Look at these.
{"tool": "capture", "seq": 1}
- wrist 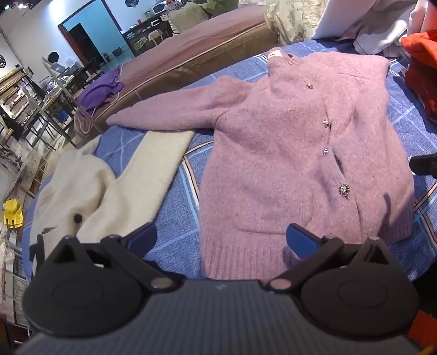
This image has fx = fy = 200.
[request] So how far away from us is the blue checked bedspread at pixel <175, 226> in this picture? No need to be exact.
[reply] 331 mm
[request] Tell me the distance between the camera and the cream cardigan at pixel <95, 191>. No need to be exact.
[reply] 389 mm
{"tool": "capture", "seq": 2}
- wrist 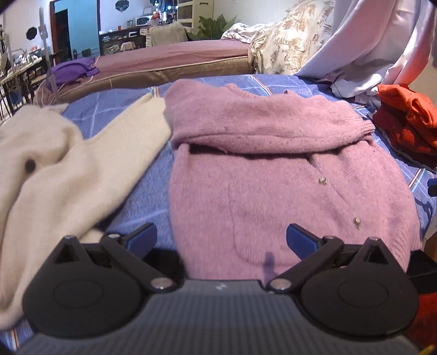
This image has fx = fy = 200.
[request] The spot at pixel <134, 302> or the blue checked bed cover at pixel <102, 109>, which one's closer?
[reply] the spot at pixel <134, 302>
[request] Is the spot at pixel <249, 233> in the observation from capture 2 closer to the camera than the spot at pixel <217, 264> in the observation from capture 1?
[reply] yes
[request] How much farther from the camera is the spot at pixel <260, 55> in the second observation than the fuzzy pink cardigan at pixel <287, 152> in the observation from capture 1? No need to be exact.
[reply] 724 mm
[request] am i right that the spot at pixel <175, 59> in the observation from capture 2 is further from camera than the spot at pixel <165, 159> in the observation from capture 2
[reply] yes
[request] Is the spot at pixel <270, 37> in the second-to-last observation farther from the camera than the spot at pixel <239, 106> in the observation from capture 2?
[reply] yes
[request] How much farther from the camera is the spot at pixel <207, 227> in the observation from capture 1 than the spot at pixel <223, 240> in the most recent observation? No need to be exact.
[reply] 88 mm
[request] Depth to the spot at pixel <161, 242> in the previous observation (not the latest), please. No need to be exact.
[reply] 325 mm
